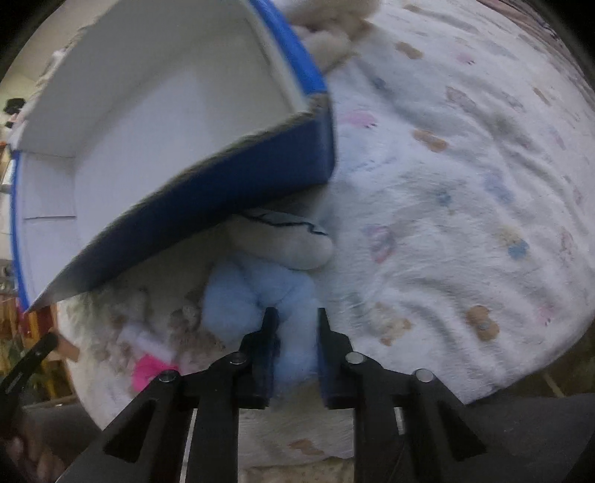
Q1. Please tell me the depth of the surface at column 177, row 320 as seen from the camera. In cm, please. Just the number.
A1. 15.2

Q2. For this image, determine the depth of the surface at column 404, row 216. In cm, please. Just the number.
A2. 13.5

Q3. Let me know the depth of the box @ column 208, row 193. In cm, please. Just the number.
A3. 7.1

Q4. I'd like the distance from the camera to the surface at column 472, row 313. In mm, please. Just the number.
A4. 116

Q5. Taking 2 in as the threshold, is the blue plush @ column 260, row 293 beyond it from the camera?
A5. Yes.

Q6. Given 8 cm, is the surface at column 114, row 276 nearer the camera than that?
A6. No.

